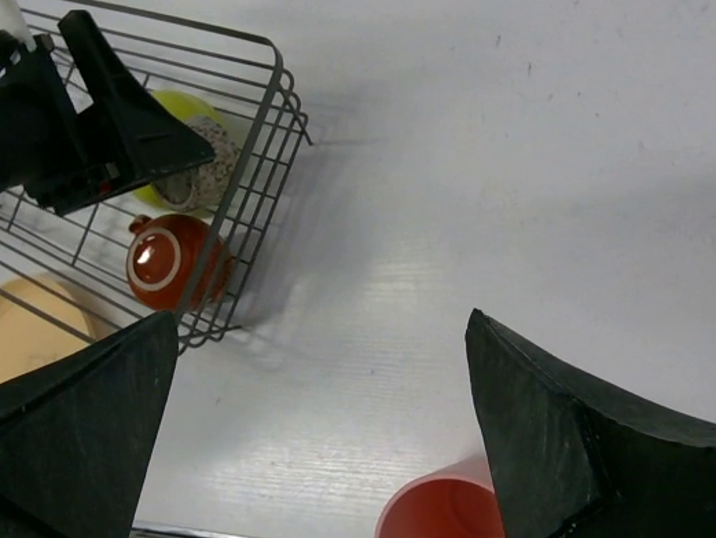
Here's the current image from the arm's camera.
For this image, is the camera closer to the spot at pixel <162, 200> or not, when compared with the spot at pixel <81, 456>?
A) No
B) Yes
A)

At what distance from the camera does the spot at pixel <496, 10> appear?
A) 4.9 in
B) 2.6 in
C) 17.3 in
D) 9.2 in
C)

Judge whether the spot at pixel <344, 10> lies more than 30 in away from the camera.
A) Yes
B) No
B)

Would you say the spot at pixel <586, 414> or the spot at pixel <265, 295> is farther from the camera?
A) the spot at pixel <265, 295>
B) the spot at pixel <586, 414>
A)

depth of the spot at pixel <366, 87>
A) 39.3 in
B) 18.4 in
B)

